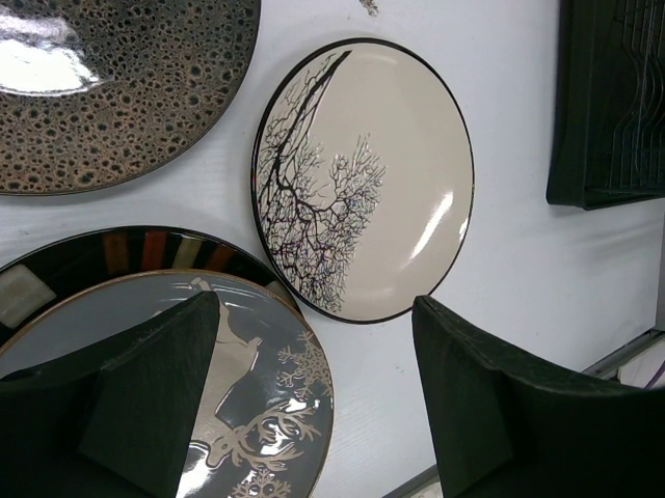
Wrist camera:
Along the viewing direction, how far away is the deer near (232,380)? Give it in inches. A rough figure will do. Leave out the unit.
10
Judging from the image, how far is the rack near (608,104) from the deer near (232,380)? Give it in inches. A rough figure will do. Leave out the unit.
20
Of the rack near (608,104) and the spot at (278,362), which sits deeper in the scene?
rack near (608,104)
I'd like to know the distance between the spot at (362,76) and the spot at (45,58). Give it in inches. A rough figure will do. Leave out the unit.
8
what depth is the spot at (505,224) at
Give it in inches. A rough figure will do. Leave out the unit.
17
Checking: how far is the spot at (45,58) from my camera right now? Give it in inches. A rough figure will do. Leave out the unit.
8
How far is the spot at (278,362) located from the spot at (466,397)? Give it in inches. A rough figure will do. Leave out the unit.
8
